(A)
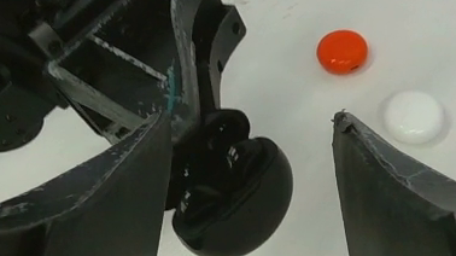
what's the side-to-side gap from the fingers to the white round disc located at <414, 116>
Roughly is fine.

13 centimetres right

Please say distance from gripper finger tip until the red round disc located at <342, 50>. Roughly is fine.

31 centimetres

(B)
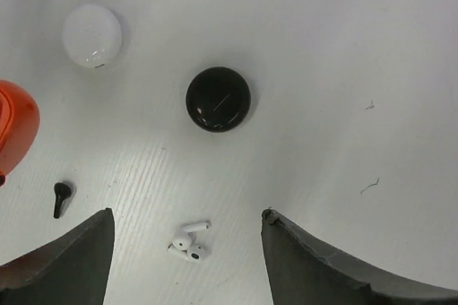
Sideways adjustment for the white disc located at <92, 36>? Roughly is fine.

8 centimetres left

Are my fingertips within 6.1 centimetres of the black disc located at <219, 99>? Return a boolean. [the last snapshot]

false

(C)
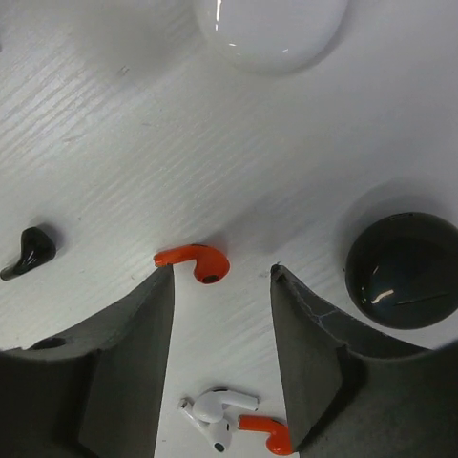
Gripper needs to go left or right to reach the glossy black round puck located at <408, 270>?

right

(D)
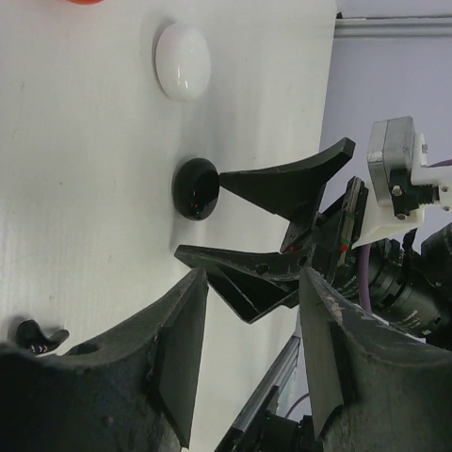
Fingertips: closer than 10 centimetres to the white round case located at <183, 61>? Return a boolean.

false

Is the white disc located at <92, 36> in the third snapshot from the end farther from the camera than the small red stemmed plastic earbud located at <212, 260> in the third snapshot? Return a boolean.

true

